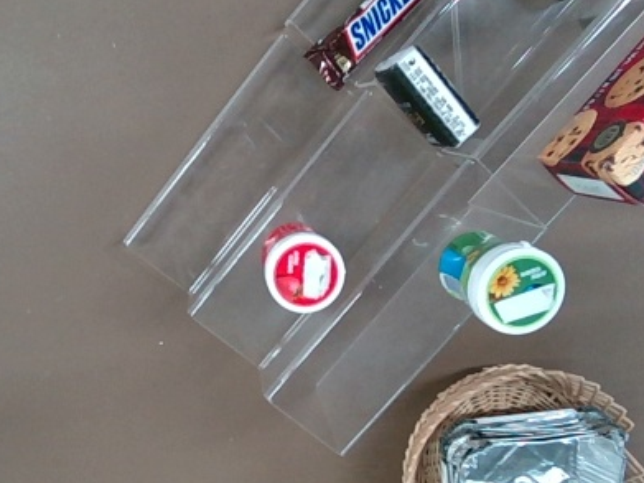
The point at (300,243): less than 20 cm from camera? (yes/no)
no

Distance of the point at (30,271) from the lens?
about 56 cm

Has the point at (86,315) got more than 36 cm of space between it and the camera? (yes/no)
yes

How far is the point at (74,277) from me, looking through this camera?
about 57 cm

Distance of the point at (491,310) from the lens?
about 40 cm

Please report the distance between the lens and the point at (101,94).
about 55 cm

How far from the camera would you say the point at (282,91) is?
about 57 cm

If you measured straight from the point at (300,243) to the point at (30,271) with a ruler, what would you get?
about 30 cm

